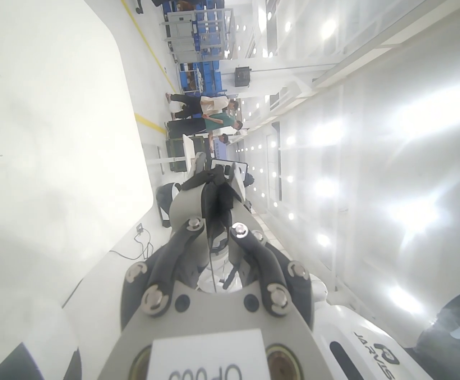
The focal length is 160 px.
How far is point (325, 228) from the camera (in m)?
4.619
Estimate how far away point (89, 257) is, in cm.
32.4
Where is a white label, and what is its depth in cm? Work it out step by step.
Pixel: (235, 355)
Edges: (151, 354), (265, 354)
Apparent size = 265 - 151 = 114 px
Physical size ~ 3.2 cm
Distance from the camera = focal length * physical size / apparent size = 160 * 3.2 / 114 = 4.5 cm
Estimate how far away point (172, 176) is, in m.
3.267
